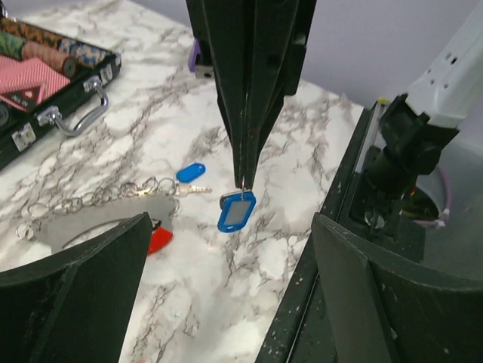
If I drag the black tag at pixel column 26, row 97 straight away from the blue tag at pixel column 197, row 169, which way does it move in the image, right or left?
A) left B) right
A)
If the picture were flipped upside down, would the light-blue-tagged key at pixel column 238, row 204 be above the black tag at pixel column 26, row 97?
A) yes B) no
A)
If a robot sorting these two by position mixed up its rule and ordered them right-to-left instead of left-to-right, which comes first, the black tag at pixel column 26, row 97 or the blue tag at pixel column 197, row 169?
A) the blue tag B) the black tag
A)
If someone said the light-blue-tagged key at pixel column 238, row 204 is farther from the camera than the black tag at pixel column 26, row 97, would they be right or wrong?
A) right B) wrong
B)
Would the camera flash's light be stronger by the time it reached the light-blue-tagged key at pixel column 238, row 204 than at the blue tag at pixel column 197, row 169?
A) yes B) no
A)
